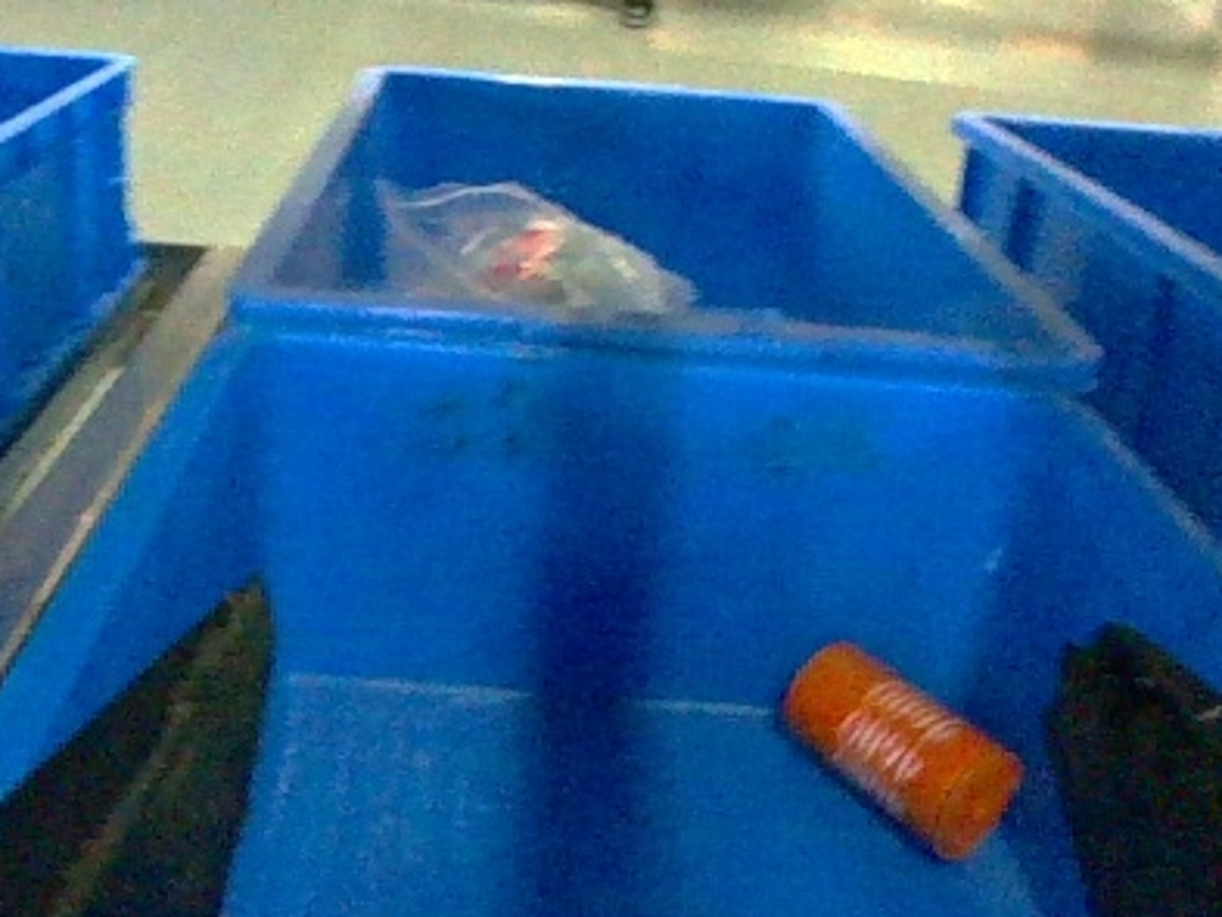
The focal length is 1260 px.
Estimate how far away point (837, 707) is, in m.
0.484
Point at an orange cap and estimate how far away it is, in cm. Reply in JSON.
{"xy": [900, 750], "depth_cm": 46.1}
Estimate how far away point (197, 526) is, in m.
0.389
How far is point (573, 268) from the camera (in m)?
0.706
